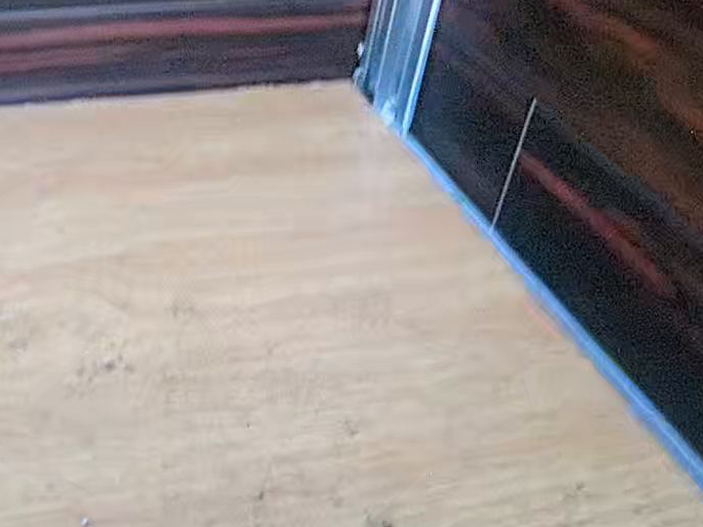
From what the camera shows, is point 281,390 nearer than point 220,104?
Yes

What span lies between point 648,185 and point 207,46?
0.264 m

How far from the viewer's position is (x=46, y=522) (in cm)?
19.5

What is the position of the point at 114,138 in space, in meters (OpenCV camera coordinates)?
(-0.133, -0.066, 0.371)

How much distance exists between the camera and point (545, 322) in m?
0.317

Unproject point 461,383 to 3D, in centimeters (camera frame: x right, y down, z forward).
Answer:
(3.8, 4.3, 28.1)

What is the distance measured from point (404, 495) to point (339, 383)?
4.8 cm

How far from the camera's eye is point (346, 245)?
1.102 ft

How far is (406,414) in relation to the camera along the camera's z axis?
26.2 centimetres

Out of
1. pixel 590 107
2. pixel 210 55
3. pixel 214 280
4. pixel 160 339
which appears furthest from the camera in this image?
pixel 210 55

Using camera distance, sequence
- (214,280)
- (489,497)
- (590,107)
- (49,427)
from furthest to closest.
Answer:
(590,107), (214,280), (489,497), (49,427)

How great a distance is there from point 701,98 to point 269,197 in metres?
0.186

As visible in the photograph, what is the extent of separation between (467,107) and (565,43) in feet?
0.243

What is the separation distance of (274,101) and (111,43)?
4.38 inches

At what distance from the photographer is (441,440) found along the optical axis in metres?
0.257

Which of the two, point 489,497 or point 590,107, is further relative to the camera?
point 590,107

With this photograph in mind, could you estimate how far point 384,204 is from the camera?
36.6 centimetres

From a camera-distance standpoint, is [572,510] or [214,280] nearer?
[572,510]

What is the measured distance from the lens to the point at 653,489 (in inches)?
10.25

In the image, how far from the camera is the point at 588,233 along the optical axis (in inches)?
15.59

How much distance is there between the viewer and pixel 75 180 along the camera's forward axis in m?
0.335

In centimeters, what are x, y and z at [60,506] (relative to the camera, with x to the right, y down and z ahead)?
(-9.1, 7.2, 20.0)

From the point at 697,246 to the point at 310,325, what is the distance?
0.570 ft
